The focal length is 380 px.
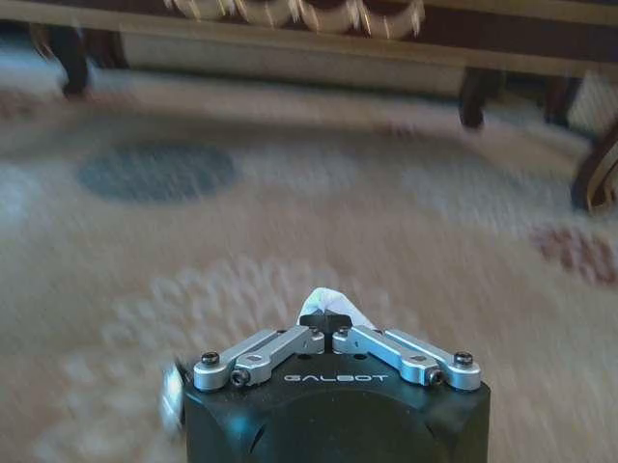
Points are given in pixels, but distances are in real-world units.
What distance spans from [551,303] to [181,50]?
1.804 metres

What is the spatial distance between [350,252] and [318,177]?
0.334 m

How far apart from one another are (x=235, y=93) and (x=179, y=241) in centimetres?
120.9

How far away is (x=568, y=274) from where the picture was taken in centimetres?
68.2

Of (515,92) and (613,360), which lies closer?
(613,360)

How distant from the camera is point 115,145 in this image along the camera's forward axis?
1.011 meters

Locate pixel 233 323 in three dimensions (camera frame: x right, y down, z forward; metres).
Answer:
(-0.094, 0.120, 0.504)

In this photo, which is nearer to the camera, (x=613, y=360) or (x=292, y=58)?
(x=613, y=360)

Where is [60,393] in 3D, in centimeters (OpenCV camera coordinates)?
(-25.7, 16.8, 39.5)

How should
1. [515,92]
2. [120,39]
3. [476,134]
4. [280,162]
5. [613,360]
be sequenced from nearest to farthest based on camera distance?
[613,360] → [280,162] → [476,134] → [120,39] → [515,92]

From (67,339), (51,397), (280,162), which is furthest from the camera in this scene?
(280,162)

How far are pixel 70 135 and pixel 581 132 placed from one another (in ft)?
6.273

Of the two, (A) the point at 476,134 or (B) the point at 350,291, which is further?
(A) the point at 476,134

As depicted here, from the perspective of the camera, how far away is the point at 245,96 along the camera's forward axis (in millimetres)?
1625

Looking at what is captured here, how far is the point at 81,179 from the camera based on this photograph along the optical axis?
2.685 ft

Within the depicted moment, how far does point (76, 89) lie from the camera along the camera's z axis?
4.501ft

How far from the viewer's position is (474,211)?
86.9 centimetres

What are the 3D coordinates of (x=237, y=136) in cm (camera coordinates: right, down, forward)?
(-20.7, -30.1, 116.6)

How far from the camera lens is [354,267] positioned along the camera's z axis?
2.097ft

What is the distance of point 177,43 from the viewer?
176.1 cm

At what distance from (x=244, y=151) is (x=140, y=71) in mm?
1126

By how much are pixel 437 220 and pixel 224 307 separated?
50.7 centimetres

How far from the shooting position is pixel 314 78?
1.862 m
